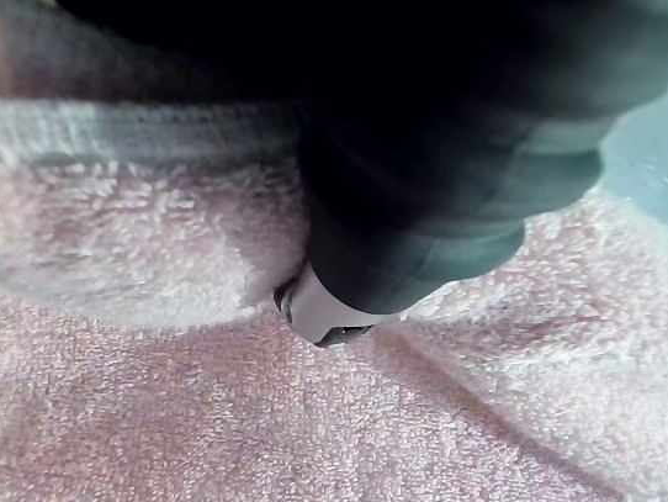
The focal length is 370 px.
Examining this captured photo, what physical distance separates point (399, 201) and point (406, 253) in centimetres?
1.6

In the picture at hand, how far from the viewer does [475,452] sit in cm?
13.9

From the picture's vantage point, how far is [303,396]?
0.124 meters

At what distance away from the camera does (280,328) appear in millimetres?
123

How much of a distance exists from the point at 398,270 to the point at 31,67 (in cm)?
10.3

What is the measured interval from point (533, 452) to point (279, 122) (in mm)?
132

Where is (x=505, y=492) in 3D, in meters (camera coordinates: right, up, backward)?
(0.063, -0.088, -0.135)

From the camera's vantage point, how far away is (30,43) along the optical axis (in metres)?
0.087

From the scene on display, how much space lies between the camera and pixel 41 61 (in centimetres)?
9.0

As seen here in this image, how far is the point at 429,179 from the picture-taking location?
54mm

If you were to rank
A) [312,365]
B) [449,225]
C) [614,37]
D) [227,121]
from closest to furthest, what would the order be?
[614,37] < [449,225] < [227,121] < [312,365]

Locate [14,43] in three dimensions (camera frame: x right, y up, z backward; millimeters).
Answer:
(-75, 48, -87)

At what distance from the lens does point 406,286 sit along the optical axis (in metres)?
0.080

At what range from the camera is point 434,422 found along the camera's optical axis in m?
0.137

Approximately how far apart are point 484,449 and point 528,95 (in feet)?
0.447

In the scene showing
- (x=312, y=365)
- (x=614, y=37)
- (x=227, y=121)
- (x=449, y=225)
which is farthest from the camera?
(x=312, y=365)

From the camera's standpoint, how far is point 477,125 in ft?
0.151

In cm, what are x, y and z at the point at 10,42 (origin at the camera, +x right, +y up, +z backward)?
(-7.6, 4.9, -8.7)

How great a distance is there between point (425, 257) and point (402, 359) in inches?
2.49

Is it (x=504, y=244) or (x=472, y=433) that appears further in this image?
(x=472, y=433)

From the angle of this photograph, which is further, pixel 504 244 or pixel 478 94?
pixel 504 244

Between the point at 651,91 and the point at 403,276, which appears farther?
the point at 403,276

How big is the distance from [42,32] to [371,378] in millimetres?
130
